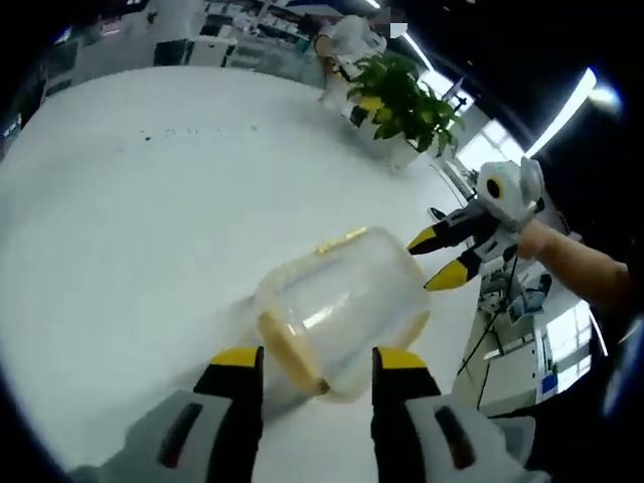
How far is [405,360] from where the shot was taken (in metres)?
0.084

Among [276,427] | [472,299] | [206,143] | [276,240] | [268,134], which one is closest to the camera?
[276,427]

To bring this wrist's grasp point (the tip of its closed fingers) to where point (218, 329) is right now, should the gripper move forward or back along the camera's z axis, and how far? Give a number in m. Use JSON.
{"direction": "forward", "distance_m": 0.036}

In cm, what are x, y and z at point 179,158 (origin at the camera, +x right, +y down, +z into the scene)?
(-19.6, -12.9, 23.2)

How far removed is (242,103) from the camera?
40.9 centimetres

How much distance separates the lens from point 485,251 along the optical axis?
7.13 inches

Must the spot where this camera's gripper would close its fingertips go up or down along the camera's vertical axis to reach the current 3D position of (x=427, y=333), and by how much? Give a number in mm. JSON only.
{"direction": "down", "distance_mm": 83}

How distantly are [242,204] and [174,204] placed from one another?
0.085 metres

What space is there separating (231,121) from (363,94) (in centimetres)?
36.6

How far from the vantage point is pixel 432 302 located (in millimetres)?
341

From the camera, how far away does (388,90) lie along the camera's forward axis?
409 mm

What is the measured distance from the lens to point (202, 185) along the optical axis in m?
0.231

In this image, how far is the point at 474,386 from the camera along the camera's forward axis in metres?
1.552

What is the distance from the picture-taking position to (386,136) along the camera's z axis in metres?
0.484

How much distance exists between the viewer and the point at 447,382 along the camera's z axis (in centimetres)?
25.3

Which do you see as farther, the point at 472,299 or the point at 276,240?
the point at 472,299

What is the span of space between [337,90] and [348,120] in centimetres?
14.0

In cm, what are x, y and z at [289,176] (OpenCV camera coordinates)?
(-4.7, -11.7, 32.3)

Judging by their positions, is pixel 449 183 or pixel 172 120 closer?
pixel 172 120

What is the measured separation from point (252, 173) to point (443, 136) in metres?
0.529

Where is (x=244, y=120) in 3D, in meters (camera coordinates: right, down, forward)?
(-0.155, -0.269, 0.363)

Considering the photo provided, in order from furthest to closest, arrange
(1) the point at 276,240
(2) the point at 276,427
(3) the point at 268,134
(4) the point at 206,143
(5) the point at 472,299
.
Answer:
(5) the point at 472,299, (3) the point at 268,134, (4) the point at 206,143, (1) the point at 276,240, (2) the point at 276,427

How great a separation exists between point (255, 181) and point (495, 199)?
313 millimetres

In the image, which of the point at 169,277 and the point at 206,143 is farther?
the point at 206,143

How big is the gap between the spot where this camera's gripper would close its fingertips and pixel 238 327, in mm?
85

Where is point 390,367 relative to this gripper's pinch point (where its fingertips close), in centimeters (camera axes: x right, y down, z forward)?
(3.5, 0.2, -4.4)

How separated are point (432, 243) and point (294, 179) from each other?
225 millimetres
